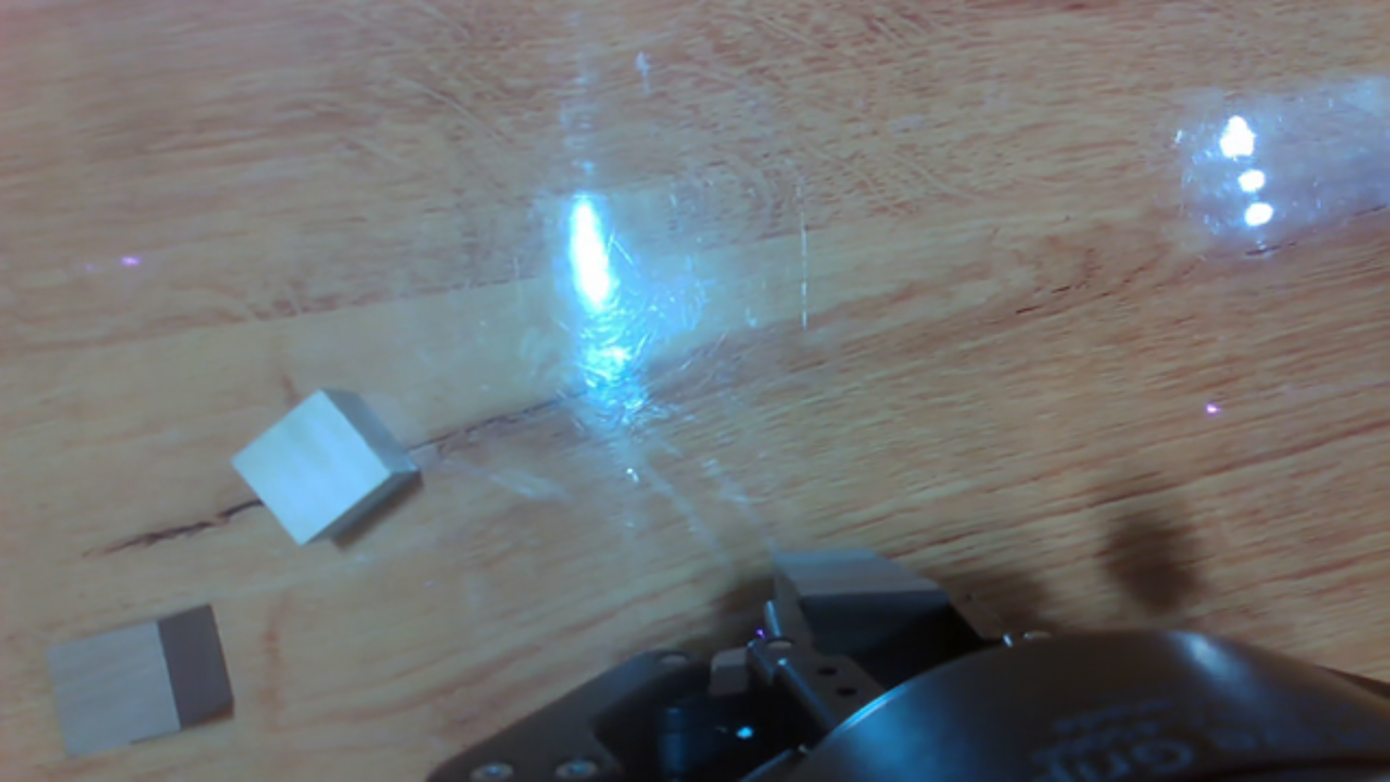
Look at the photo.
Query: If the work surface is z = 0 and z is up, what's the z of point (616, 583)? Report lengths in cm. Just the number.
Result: 0.0
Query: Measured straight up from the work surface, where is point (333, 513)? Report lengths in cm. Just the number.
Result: 3.0
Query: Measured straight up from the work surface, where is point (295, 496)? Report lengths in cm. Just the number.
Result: 3.0
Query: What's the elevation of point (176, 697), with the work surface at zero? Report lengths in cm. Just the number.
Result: 2.9
